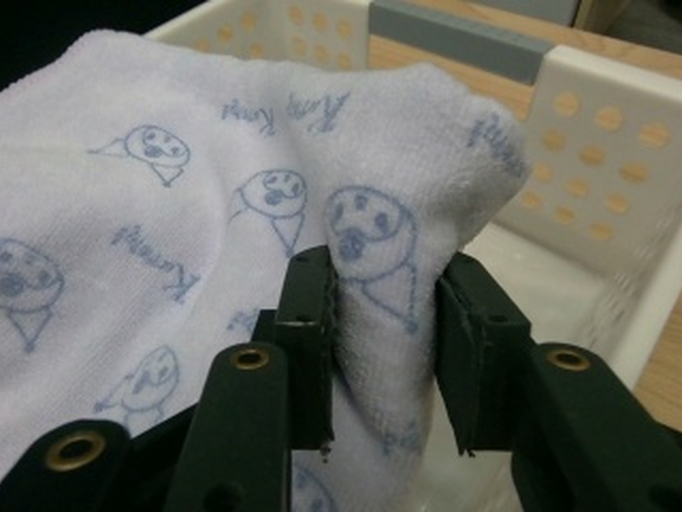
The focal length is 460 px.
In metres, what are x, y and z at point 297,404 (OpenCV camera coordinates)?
(-0.007, 0.024, 0.075)

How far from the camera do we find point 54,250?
0.105m

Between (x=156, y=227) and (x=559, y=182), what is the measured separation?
0.151 m

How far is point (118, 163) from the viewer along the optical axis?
13.1 cm

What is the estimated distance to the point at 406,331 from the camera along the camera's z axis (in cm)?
8.7

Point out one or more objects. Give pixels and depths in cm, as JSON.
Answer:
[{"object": "towel", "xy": [380, 289], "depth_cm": 8.8}]

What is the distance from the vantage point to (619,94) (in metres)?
0.151

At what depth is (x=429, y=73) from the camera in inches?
3.55

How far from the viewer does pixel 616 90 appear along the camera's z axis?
0.496ft

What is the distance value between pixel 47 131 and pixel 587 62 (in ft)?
0.570

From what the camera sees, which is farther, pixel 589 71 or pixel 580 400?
pixel 589 71

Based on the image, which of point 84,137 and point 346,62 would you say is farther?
point 346,62

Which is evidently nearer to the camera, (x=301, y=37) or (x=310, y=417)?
(x=310, y=417)

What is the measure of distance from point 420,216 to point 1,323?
0.304 feet

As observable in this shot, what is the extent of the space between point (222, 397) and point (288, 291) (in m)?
0.026

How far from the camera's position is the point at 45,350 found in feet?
0.337

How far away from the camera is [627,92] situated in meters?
0.149

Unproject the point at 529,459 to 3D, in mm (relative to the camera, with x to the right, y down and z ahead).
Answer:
(28, 30, 68)
